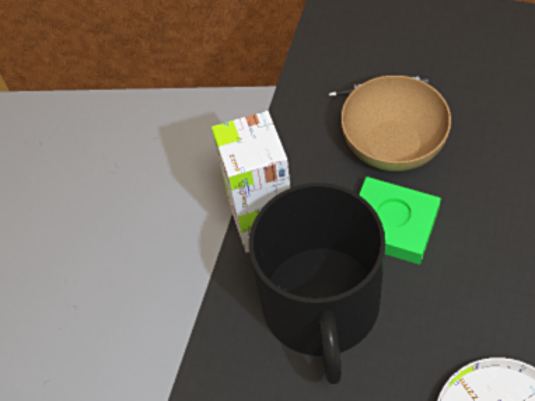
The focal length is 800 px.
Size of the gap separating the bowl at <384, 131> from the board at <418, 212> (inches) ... 0.4 in
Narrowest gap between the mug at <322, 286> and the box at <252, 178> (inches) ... 0.5 in
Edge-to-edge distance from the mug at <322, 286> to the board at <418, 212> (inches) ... 0.3 in
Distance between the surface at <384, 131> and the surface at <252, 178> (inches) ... 6.8 in
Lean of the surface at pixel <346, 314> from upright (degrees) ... 0°
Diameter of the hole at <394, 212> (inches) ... 1.0 in
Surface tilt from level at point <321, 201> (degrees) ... 90°
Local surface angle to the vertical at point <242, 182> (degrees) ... 0°
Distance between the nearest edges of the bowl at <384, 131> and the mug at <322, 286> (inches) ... 2.6 in
